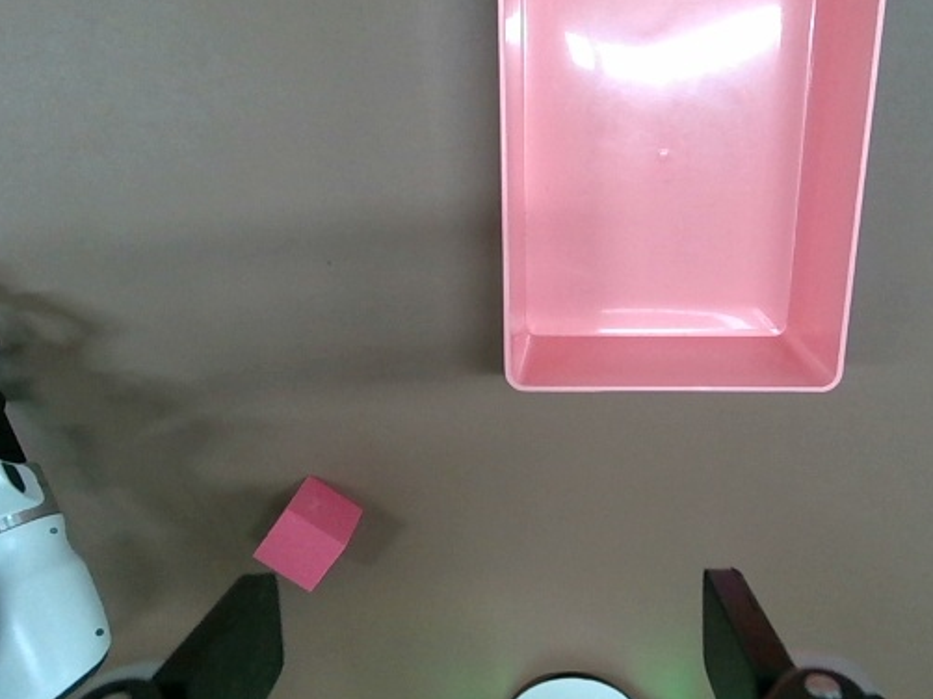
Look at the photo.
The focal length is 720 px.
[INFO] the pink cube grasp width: 6.2 centimetres
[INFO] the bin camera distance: 47.1 centimetres
